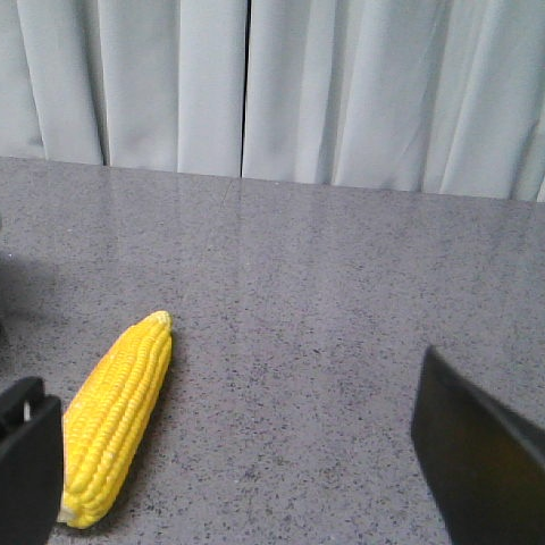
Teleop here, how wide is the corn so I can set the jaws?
About 47 mm, judging by the image.

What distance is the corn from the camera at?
I'd estimate 334 mm.

